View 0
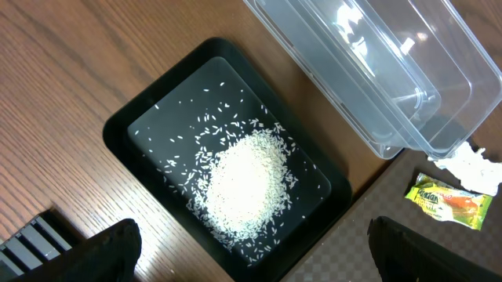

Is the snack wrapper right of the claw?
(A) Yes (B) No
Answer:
A
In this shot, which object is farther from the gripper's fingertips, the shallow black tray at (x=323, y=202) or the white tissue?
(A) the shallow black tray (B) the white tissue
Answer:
B
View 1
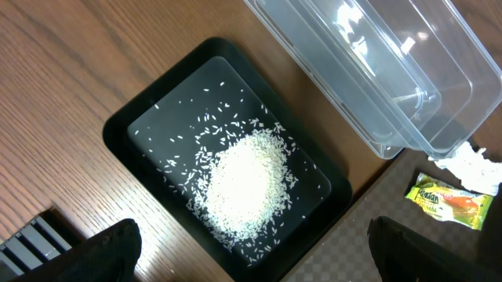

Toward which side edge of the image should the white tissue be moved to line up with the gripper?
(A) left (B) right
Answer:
A
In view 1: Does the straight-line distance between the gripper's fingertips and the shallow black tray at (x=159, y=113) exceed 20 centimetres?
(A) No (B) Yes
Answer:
B
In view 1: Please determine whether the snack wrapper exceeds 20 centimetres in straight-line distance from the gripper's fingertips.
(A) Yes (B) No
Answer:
A
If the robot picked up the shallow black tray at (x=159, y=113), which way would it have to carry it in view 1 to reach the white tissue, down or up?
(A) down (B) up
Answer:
A
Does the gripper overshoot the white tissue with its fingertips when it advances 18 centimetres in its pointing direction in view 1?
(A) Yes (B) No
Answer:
B
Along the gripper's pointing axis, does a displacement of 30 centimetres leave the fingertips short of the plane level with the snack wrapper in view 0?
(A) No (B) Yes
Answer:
A
